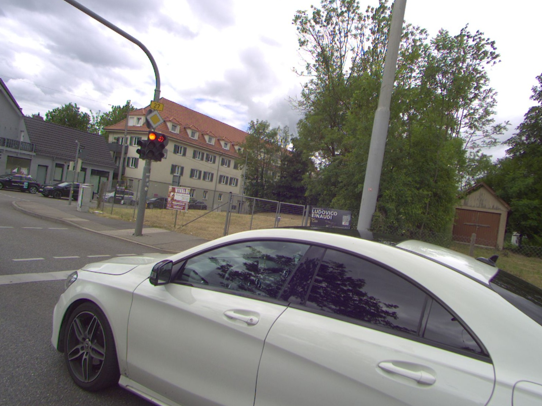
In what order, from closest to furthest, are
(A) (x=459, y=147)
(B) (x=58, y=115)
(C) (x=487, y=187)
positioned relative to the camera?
1. (A) (x=459, y=147)
2. (C) (x=487, y=187)
3. (B) (x=58, y=115)

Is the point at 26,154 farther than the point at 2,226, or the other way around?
the point at 26,154

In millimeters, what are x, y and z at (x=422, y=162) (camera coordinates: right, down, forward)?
(5121, -1337, 12011)

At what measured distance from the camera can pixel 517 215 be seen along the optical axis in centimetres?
2026

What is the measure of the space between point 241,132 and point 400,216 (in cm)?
6396

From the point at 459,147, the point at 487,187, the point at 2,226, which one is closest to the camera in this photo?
the point at 2,226

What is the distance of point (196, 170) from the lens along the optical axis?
56.8 m

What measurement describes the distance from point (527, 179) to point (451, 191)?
10.4 m

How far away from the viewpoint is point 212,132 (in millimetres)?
62284

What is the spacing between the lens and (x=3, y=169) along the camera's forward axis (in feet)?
116

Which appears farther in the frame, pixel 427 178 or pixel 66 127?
pixel 66 127

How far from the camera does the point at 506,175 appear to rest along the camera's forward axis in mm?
21138

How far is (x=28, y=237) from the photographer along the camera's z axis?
912 centimetres

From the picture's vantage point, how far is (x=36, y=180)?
108 feet

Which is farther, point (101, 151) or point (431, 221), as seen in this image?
point (101, 151)

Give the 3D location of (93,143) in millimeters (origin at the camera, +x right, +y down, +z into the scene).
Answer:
(-21659, -7027, 44972)

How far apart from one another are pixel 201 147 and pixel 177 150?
4.47 meters

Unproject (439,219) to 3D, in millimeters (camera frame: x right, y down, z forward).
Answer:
(6134, 562, 12857)

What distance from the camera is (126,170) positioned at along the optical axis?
2022 inches

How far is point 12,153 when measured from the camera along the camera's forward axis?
35.9 m

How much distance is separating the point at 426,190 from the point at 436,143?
147 cm

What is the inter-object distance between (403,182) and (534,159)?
1584 cm

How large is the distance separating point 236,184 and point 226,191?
281 centimetres
